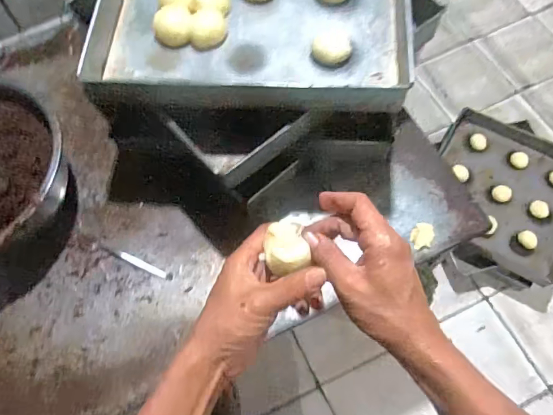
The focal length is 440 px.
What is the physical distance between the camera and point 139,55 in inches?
26.69

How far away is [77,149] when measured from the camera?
2.719ft

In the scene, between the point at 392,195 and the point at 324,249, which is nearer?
the point at 324,249

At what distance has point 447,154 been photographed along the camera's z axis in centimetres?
151.0

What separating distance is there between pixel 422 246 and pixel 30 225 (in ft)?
2.09

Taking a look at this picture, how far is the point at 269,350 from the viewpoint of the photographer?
4.272ft

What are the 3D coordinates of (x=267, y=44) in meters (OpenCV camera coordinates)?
(-0.015, -0.249, 0.683)

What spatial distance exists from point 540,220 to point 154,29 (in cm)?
128.2

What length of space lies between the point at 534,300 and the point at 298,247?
1261 millimetres

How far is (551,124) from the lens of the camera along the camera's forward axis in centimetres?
170.1

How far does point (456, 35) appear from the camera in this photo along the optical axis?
184.6 centimetres

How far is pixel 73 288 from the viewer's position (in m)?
0.70

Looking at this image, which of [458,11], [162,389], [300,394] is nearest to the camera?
[162,389]

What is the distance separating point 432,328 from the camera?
1.156 feet

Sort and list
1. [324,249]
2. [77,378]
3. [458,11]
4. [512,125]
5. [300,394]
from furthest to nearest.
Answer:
1. [458,11]
2. [512,125]
3. [300,394]
4. [77,378]
5. [324,249]

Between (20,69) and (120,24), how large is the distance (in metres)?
0.29

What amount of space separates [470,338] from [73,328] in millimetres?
1168

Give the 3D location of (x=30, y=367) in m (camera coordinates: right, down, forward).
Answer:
(-0.378, 0.247, 0.652)

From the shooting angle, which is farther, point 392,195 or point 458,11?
point 458,11

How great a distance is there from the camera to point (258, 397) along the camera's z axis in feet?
4.20

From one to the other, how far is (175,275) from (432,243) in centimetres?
42.3

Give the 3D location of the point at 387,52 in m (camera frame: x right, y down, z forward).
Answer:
(0.161, -0.224, 0.655)
